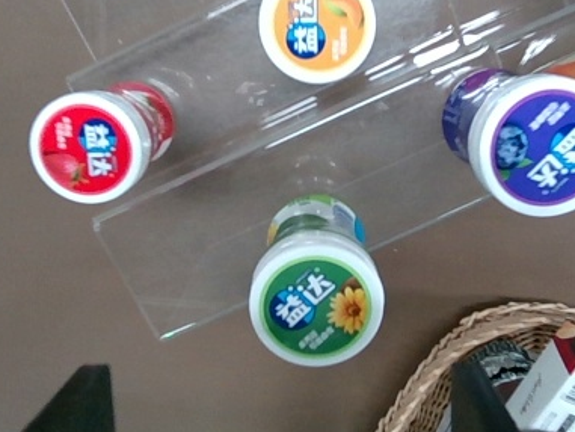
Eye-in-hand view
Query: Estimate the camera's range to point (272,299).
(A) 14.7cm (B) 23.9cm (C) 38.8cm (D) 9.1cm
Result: B
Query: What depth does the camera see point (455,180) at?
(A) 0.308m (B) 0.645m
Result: A
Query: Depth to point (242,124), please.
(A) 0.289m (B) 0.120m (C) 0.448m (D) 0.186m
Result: C
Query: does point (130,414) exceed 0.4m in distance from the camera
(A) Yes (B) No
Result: A
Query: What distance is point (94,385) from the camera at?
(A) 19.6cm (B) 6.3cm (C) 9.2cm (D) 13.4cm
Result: D
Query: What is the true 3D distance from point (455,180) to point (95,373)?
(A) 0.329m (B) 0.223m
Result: B
